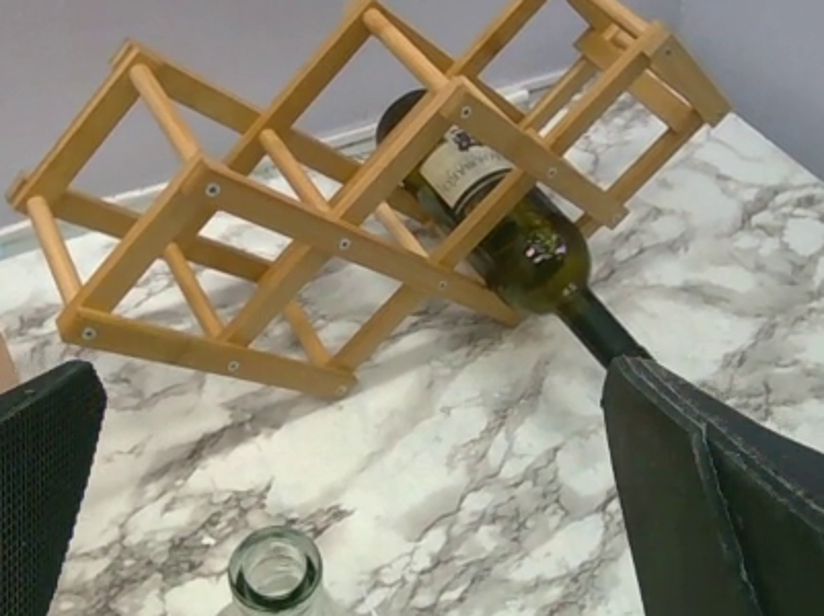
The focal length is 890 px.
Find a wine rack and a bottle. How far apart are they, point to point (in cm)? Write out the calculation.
Wine rack: at (631, 58), depth ≈ 55.9 cm
Bottle: at (529, 259), depth ≈ 61.1 cm
Gap across the image ≈ 13.9 cm
Depth gap = 61.1 - 55.9 = 5.2 cm
Straight-line distance = √(gap across the image² + depth gap²) = √(13.9² + 5.2²) = 14.8 cm
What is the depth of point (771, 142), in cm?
87.7
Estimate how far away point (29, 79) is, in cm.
66.4
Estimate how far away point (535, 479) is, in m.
0.60
